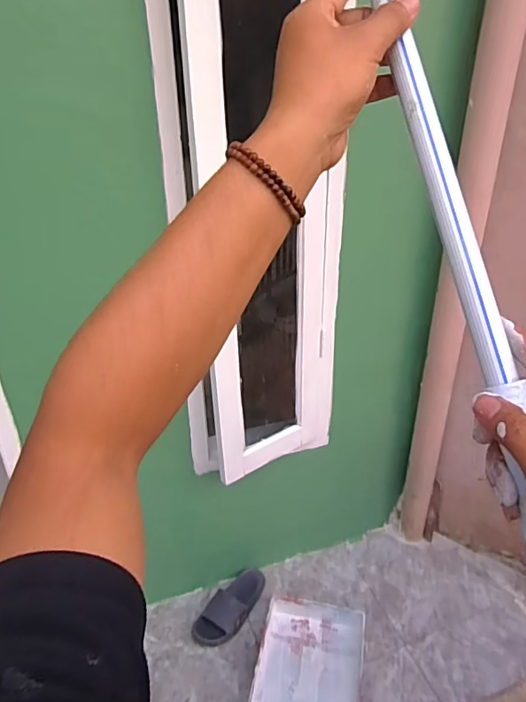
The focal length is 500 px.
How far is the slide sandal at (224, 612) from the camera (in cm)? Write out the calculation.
Opposite edges: (257, 568), (201, 646)
Real size ~ 28.5 cm
Size in the image = sqrt((257 - 201)**2 + (646 - 568)**2) = 96 px
Distance = focal length * real size / size in the image = 500 * 28.5 / 96 = 148.4 cm
